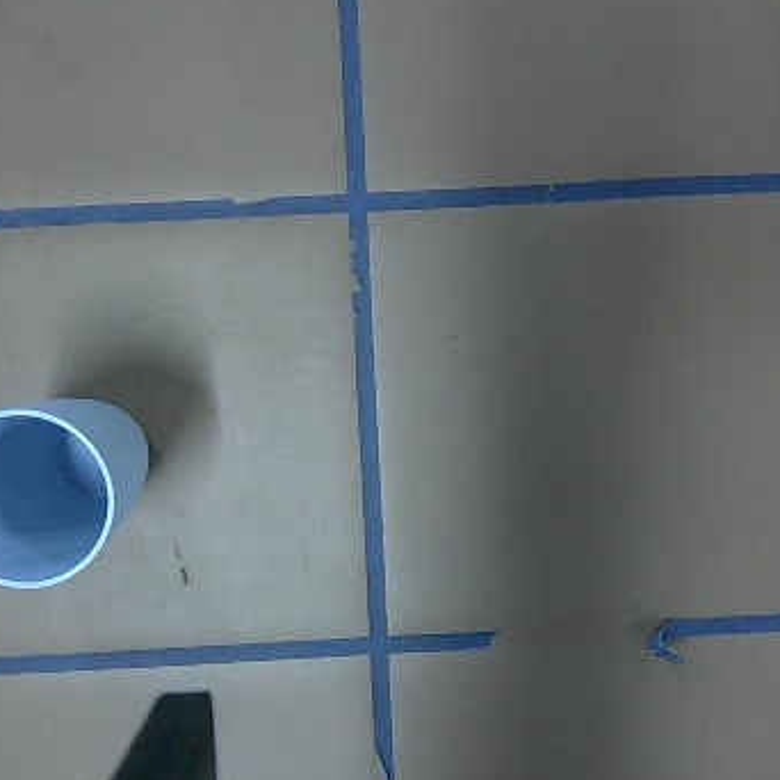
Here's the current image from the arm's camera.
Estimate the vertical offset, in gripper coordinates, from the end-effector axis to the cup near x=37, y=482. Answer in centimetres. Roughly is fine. 6 cm down.
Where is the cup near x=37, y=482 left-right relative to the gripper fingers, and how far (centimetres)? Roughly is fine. 22 cm to the left.
